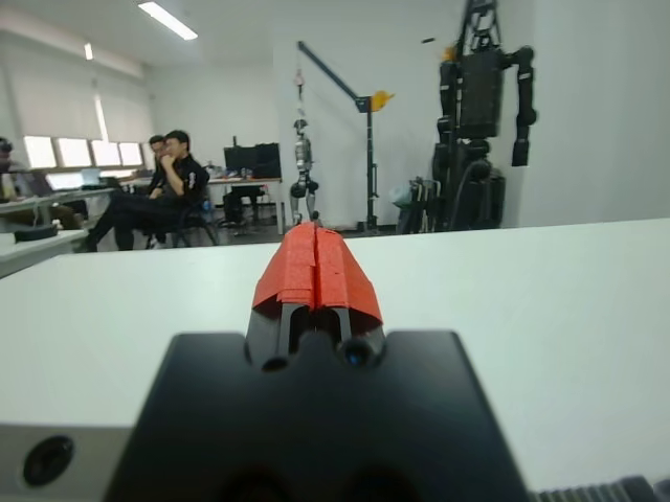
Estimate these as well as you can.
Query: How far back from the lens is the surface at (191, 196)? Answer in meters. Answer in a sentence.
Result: The camera is separated from the surface at (191, 196) by 2.623 meters.
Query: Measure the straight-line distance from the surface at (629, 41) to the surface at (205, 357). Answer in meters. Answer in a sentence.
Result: As the crow flies, the surface at (629, 41) to the surface at (205, 357) is 3.039 meters.
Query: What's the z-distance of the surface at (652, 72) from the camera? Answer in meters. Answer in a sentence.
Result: Seen from the camera, the surface at (652, 72) lies at a depth of 1.861 meters.
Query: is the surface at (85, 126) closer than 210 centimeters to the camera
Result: No.
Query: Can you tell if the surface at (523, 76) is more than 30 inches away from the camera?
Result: Yes.
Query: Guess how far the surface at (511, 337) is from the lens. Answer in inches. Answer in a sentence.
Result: In camera coordinates, the surface at (511, 337) has a depth of 11.4 inches.
